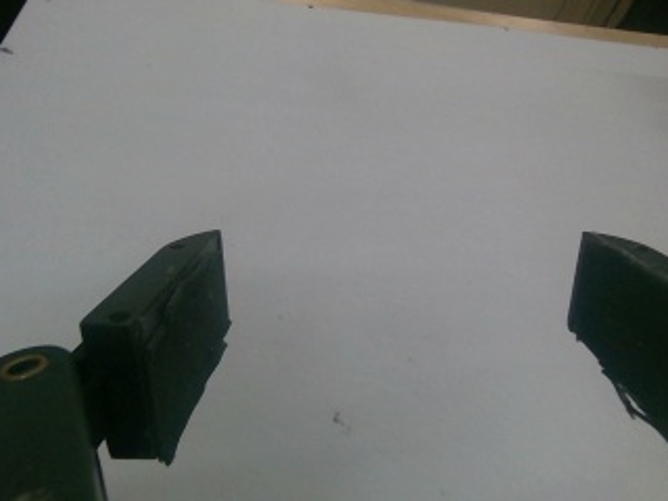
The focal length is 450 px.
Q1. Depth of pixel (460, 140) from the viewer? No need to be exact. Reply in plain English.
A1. Its depth is about 294 millimetres.

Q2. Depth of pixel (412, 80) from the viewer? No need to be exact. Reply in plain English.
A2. Its depth is about 340 millimetres.

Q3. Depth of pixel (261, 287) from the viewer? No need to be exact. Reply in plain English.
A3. Its depth is about 189 millimetres.

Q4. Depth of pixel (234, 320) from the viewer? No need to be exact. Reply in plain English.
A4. Its depth is about 177 millimetres.

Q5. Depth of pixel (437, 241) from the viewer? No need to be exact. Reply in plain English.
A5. Its depth is about 225 millimetres.

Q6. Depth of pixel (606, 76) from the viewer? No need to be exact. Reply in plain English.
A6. Its depth is about 416 millimetres.

